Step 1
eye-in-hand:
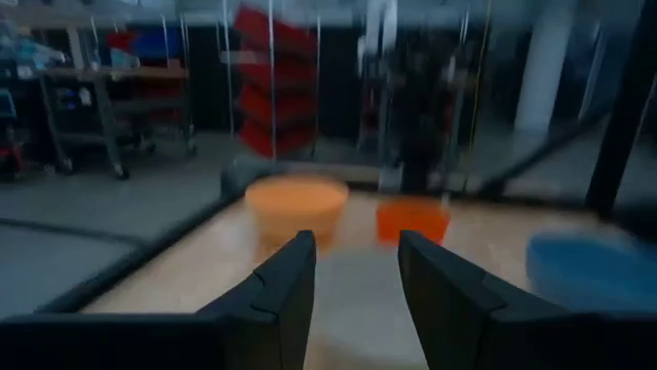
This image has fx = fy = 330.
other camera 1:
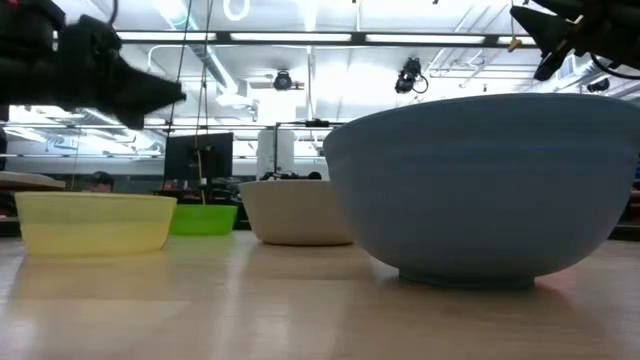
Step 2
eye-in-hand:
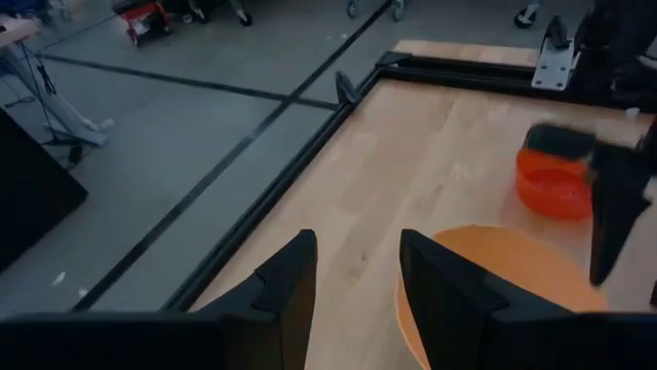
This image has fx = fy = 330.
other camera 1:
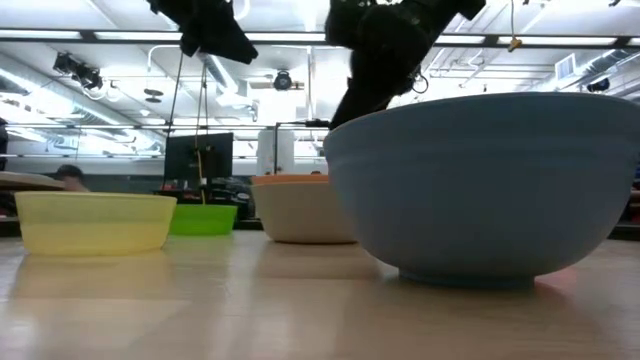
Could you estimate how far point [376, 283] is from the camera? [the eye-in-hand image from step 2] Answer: 39 cm
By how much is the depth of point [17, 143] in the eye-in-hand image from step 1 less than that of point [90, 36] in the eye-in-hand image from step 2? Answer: 65 cm
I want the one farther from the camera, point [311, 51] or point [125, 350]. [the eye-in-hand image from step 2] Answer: Point [311, 51]
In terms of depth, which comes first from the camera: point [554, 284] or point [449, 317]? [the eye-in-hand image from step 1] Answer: Point [449, 317]
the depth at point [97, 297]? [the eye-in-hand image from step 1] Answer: 38 cm
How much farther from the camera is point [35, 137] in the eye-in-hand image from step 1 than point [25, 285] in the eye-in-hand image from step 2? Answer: 152 cm
